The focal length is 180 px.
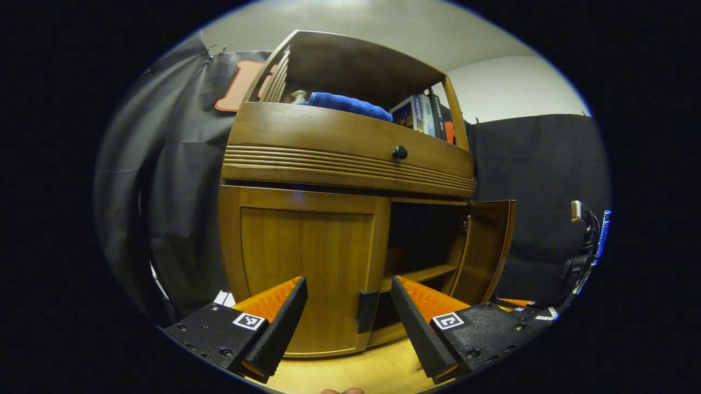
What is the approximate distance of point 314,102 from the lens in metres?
0.267

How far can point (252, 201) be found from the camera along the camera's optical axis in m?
0.210

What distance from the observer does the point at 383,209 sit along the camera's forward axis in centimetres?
28.2

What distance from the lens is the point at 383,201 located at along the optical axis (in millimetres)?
280

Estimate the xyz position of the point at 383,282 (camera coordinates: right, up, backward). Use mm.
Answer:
(74, -218, -347)

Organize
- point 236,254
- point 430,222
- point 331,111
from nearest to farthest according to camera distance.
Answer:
point 236,254, point 331,111, point 430,222

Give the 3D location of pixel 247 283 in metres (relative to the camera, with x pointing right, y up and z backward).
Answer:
(-0.160, -0.150, -0.206)

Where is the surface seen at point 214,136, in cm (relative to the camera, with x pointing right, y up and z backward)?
(-46.4, 23.8, -43.4)

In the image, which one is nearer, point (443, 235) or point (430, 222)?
point (443, 235)

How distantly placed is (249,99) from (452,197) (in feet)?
1.541

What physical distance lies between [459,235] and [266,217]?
459mm

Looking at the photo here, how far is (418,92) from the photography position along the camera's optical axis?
577 mm

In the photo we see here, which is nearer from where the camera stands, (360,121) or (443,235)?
(360,121)

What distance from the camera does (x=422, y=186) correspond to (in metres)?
0.298

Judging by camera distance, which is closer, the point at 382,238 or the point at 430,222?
the point at 382,238

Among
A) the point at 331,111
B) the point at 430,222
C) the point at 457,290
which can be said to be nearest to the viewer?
the point at 331,111

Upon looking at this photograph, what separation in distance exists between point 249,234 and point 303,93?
1.569ft

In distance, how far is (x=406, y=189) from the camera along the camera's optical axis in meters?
0.284

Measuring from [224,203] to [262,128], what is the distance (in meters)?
0.129

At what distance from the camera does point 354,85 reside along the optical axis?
0.583 m

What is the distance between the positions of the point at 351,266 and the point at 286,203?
15.6 centimetres

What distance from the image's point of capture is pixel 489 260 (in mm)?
301

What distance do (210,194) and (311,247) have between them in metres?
0.459
